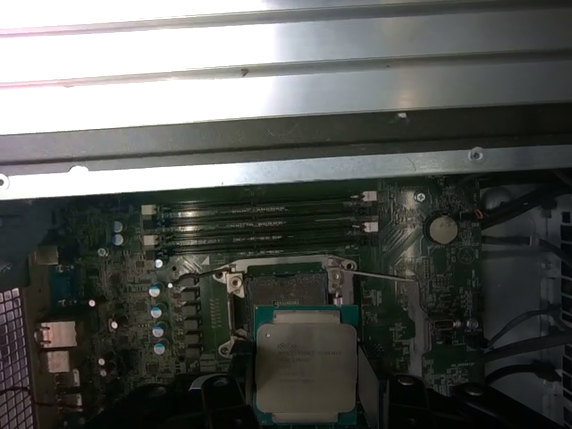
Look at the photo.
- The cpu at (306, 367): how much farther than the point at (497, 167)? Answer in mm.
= 42
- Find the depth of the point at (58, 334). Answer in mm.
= 226
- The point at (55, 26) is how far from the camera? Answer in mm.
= 261
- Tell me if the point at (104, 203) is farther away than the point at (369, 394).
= yes
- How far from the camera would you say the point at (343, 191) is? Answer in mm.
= 251
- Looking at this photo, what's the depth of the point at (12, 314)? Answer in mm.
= 210
